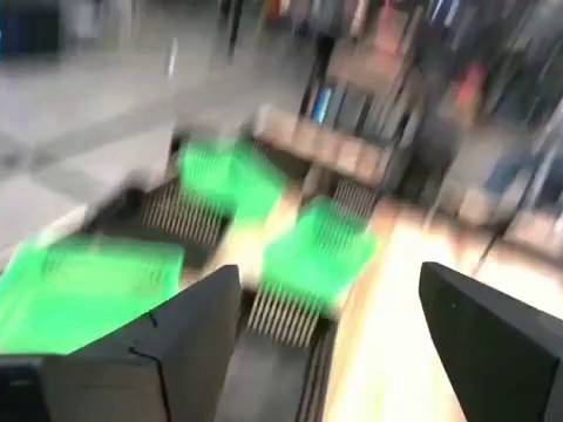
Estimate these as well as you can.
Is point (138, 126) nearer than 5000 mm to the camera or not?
yes
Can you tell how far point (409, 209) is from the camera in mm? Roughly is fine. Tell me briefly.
The estimated depth of point (409, 209) from the camera is 668 mm.
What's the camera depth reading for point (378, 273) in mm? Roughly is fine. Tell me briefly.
Point (378, 273) lies at roughly 521 mm from the camera.
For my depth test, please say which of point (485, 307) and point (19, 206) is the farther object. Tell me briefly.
Between point (485, 307) and point (19, 206), the one lying at greater depth is point (19, 206).
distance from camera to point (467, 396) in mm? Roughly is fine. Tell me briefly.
In camera coordinates, point (467, 396) has a depth of 81 mm.
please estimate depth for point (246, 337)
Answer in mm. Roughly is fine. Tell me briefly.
Relative to the camera, point (246, 337) sits at a depth of 402 mm.
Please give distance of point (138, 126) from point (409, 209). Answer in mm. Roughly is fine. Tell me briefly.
A string stretched from point (138, 126) to point (409, 209) would measure 2101 mm.
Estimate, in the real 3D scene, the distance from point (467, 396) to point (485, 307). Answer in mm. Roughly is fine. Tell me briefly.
The Euclidean distance from point (467, 396) to point (485, 307) measures 22 mm.
